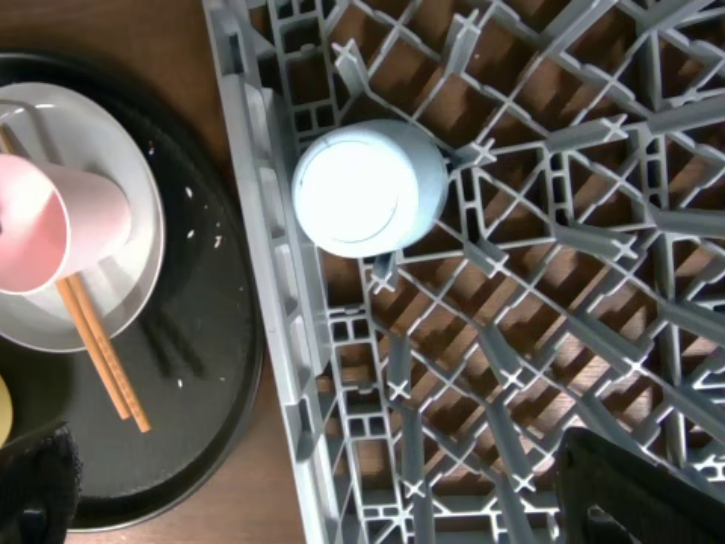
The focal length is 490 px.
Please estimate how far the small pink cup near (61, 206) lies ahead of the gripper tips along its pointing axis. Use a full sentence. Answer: Along the gripper's pointing direction, the small pink cup near (61, 206) lies ahead of the fingertips by 18.2 centimetres.
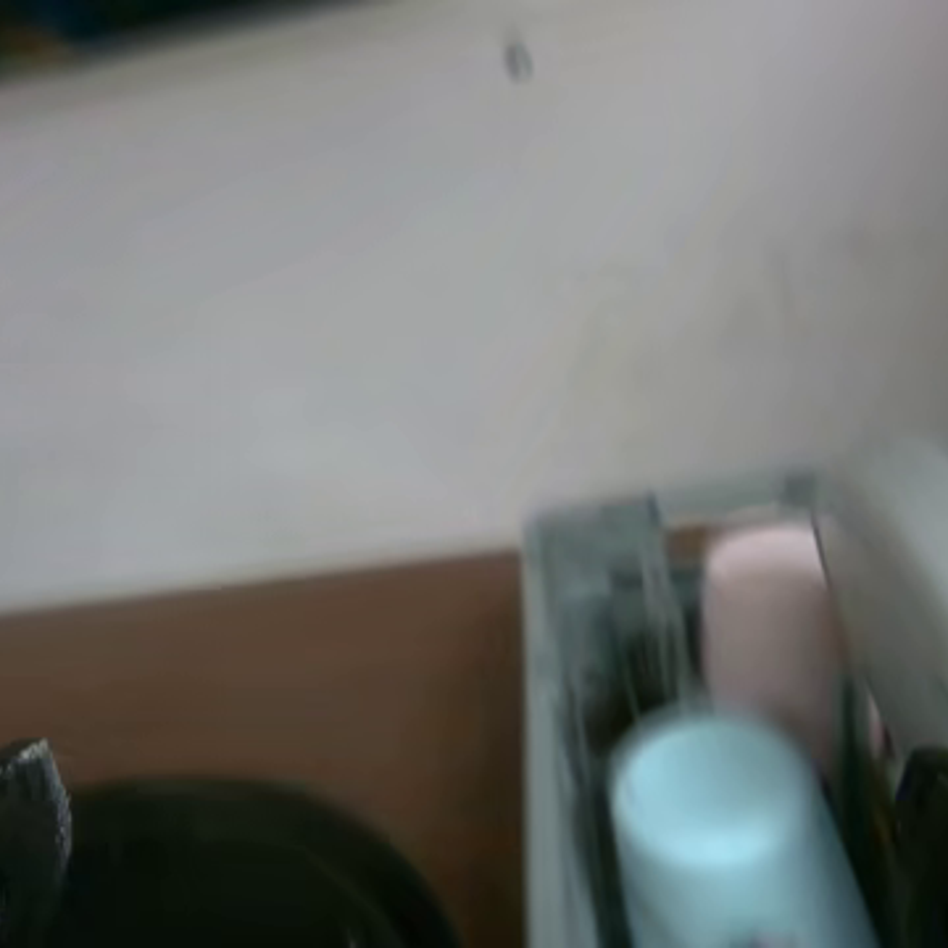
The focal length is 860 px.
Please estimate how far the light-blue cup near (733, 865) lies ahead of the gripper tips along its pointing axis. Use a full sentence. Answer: Along the gripper's pointing direction, the light-blue cup near (733, 865) lies ahead of the fingertips by 8.3 centimetres.
